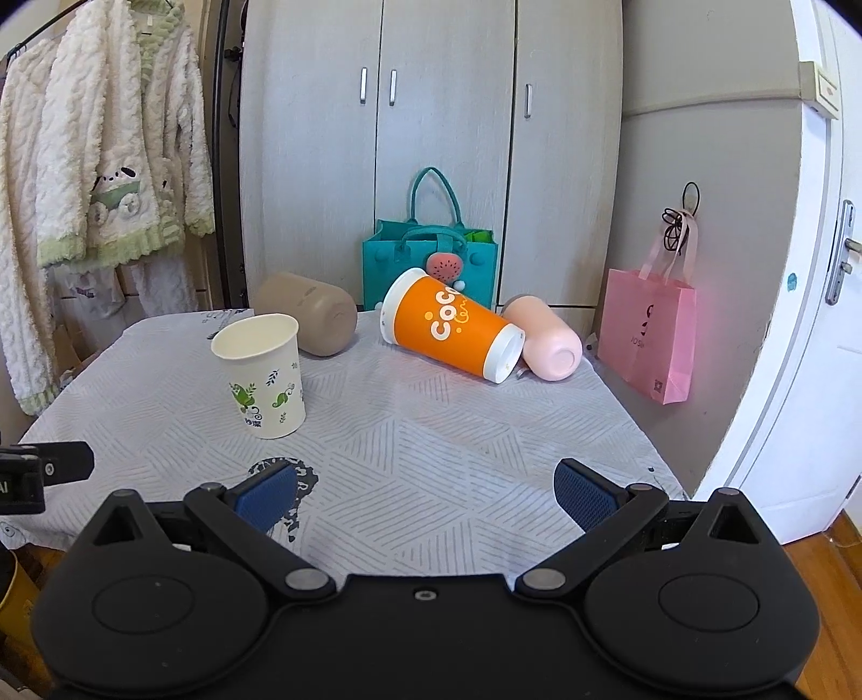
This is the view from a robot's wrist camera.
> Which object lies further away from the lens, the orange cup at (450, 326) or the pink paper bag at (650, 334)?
The pink paper bag.
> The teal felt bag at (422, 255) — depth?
83 cm.
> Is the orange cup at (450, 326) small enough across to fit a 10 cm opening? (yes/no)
Yes.
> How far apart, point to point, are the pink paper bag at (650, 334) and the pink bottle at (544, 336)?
60 cm.
